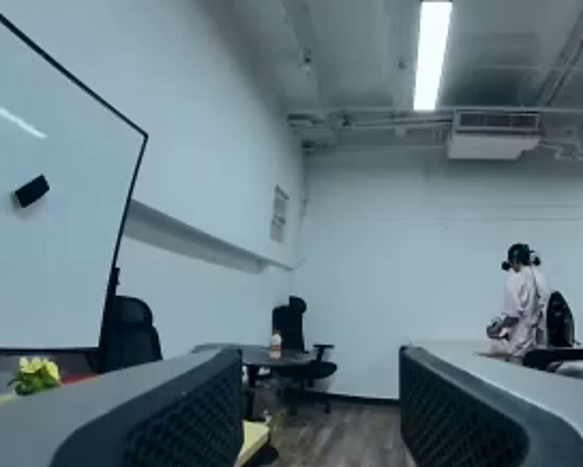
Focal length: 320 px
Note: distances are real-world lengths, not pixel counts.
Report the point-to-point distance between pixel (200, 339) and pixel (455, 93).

360 cm

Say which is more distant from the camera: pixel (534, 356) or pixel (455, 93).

Pixel (455, 93)

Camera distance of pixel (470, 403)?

6 cm

